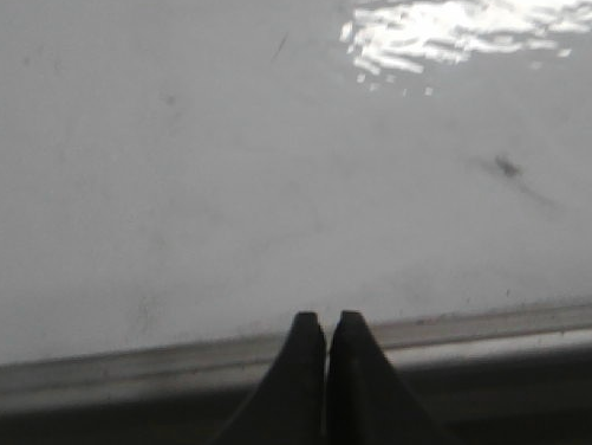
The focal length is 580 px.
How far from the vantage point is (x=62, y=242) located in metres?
0.245

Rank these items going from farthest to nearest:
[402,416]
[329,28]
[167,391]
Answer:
[329,28] → [167,391] → [402,416]

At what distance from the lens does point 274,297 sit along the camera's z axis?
0.233m

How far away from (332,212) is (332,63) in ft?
0.213

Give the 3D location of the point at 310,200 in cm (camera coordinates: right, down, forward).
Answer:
(0.6, -0.9, 23.7)

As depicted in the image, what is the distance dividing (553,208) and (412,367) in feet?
0.273

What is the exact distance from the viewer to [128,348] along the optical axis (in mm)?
236

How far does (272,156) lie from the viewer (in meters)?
0.242

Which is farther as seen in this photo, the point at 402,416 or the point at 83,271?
the point at 83,271

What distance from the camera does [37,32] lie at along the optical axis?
262 millimetres

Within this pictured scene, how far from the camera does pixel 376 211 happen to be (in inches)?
9.21

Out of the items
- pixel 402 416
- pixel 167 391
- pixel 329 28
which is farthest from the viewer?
pixel 329 28

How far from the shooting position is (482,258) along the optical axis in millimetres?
227

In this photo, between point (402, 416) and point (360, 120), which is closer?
point (402, 416)

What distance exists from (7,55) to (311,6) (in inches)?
5.30

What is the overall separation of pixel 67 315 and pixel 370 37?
0.168m

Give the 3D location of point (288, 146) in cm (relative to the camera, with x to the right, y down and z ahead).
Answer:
(-0.3, -3.2, 24.2)

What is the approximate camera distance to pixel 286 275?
0.234 meters

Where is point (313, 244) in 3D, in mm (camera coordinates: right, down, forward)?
(7, 9, 234)

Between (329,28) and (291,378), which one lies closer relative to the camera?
(291,378)

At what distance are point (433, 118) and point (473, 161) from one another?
24 millimetres

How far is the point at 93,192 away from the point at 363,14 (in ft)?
0.448

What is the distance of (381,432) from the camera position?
0.074 m
